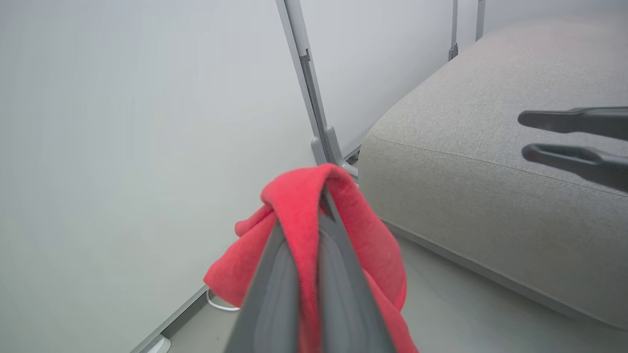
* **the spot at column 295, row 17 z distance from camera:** 64.2 centimeters
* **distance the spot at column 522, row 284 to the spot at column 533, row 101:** 32.5 centimeters
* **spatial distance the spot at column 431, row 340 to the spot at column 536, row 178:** 38.2 centimeters
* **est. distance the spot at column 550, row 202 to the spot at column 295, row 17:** 67.4 centimeters
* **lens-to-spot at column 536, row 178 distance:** 33.4 centimeters
